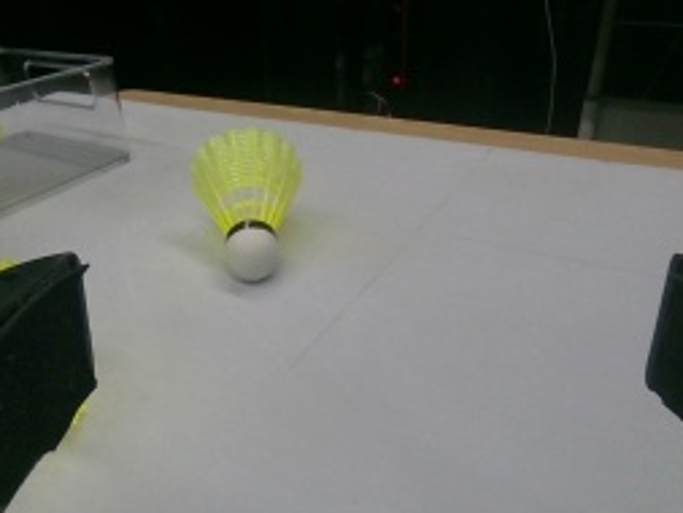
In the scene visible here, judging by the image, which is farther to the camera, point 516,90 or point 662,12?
point 516,90

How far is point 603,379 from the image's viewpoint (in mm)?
230

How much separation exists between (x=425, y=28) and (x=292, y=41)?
0.411 m

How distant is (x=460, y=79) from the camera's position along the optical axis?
1678 mm

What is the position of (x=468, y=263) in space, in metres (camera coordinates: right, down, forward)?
(0.065, 0.004, 0.305)

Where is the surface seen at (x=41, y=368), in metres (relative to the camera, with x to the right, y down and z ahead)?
(-0.038, 0.014, 0.072)

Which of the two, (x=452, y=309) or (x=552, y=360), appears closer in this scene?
(x=552, y=360)

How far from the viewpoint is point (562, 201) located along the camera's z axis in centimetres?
36.6

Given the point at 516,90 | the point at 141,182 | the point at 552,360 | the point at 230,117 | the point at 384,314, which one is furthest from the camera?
the point at 516,90

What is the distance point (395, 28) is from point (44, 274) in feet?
5.833

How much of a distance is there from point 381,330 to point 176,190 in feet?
0.680

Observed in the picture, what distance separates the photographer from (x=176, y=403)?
0.222 metres

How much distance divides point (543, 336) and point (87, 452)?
0.186 metres

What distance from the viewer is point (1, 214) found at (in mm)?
374

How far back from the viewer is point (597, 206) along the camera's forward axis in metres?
0.358

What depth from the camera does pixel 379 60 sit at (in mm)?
1766

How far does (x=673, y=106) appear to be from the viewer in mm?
1431

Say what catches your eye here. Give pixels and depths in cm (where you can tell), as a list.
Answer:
- mid shuttlecock (249, 201): 30.1 cm
- box (60, 68)
